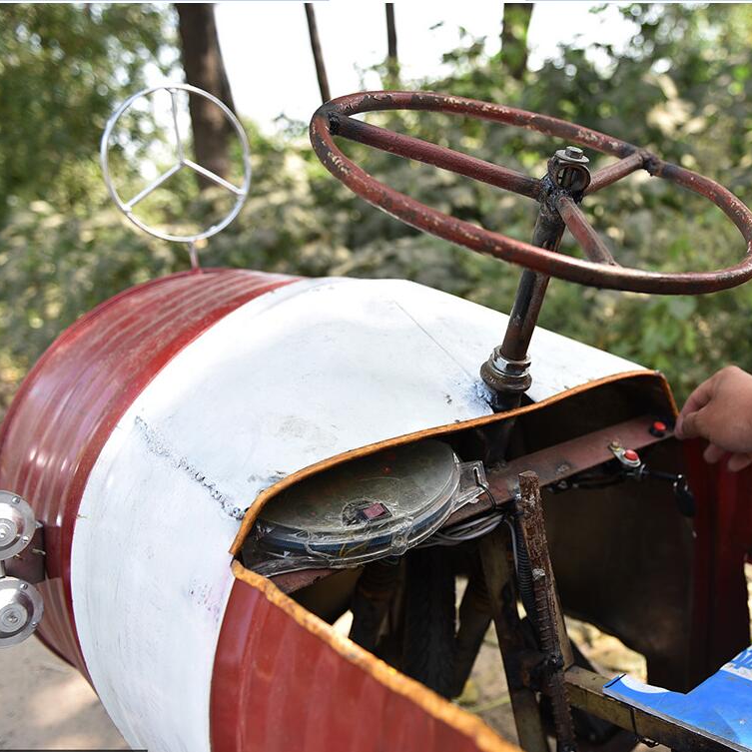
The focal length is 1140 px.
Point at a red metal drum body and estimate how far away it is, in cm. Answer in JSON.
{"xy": [96, 405], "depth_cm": 114.3}
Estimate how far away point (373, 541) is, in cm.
95.3
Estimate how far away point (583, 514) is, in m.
1.491
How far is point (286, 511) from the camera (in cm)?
97.5
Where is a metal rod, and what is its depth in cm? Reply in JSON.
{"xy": [531, 288], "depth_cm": 98.8}
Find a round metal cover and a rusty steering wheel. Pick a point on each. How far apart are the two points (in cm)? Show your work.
Round metal cover: pixel (365, 505), depth ≈ 99.0 cm
Rusty steering wheel: pixel (530, 189), depth ≈ 100.9 cm
Difference in the image plane ≈ 31.2 cm
Depth difference = 100.9 - 99.0 = 1.9 cm
Straight-line distance = √(difference in the image plane² + depth difference²) = √(31.2² + 1.9²) = 31.3 cm
